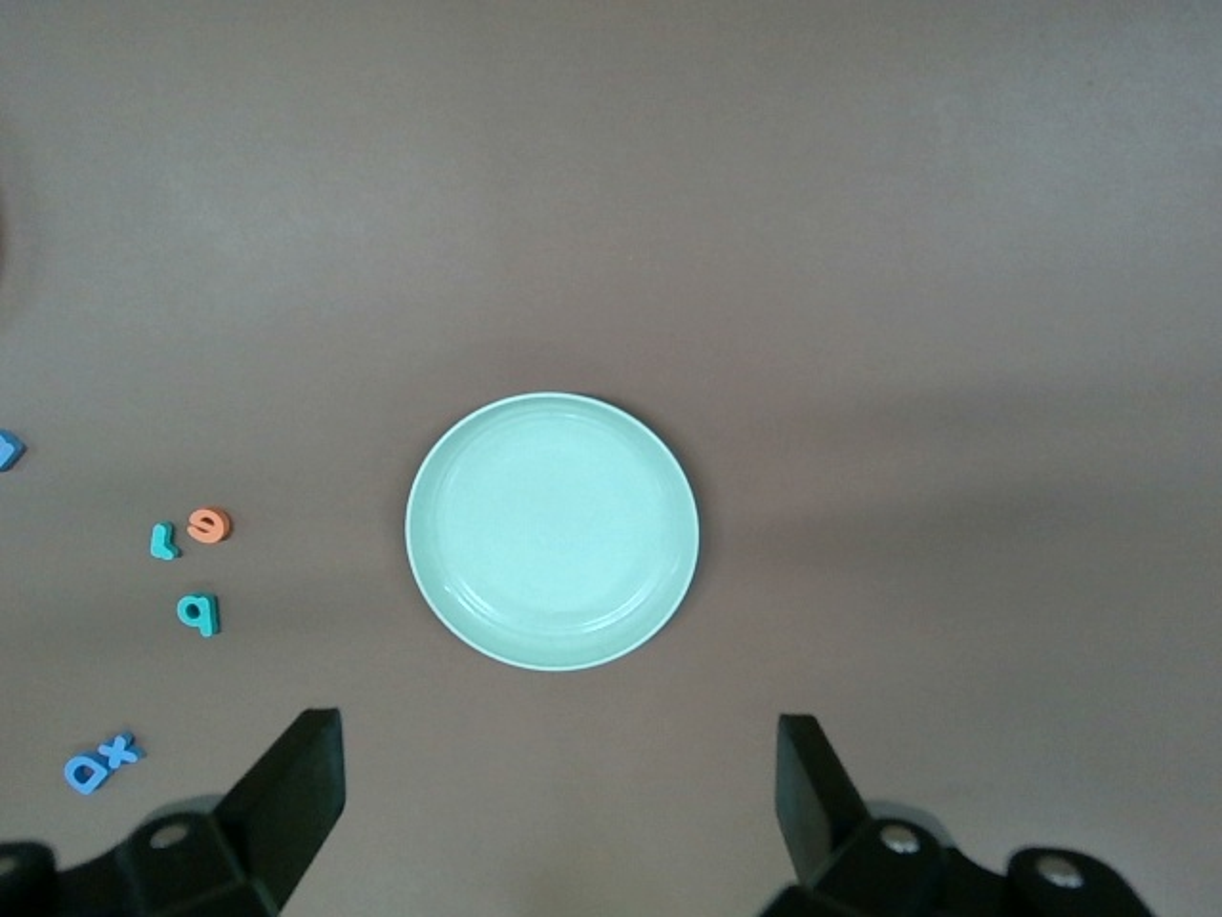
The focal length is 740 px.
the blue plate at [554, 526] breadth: 199 millimetres
